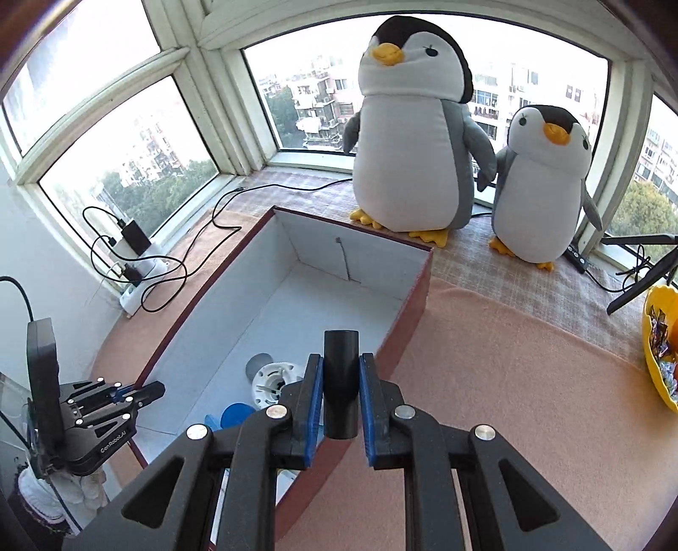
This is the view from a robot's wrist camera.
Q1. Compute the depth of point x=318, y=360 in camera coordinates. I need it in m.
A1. 0.112 m

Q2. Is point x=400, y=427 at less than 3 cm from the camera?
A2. no

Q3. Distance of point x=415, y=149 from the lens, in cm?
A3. 26.2 cm

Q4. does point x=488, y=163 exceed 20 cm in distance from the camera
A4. yes

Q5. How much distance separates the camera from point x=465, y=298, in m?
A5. 0.293 m

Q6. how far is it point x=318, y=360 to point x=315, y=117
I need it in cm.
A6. 51.9 cm

